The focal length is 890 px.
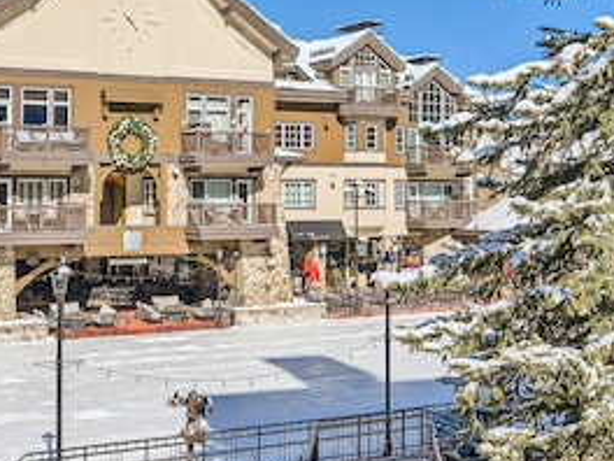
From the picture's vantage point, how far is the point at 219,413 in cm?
1927

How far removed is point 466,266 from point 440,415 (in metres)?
12.1

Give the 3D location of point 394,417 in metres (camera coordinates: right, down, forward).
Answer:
(1.49, 3.31, 16.26)

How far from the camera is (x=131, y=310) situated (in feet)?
108

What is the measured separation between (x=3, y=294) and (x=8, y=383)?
23.2 ft

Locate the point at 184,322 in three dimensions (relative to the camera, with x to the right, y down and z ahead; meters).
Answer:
(-4.28, 3.20, 30.78)

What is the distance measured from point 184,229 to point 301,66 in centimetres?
1264

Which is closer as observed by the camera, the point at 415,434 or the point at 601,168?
the point at 601,168

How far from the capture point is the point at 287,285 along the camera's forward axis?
110 feet

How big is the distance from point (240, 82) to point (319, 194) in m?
8.94

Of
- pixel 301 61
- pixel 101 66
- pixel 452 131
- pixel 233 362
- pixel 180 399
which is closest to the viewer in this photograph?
pixel 452 131

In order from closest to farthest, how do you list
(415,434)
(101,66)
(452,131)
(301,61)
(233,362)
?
(452,131), (415,434), (233,362), (101,66), (301,61)

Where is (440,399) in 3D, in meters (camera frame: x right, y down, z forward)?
(3.00, 3.88, 21.29)

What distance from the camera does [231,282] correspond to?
33.0m

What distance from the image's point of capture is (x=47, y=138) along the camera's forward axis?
27.8m

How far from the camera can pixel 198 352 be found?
2613 cm

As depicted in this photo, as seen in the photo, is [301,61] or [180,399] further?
[301,61]

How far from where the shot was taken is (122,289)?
33686mm

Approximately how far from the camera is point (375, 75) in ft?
136

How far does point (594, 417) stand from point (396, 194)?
122 feet

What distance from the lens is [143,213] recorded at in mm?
31370

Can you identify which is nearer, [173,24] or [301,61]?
[173,24]

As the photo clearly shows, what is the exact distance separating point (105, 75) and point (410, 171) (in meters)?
18.1
